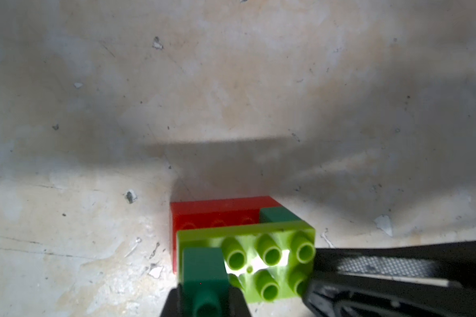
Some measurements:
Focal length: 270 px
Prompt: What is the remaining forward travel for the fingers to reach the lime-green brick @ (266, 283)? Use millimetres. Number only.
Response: 17

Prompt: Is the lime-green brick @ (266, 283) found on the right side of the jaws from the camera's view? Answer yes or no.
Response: Yes

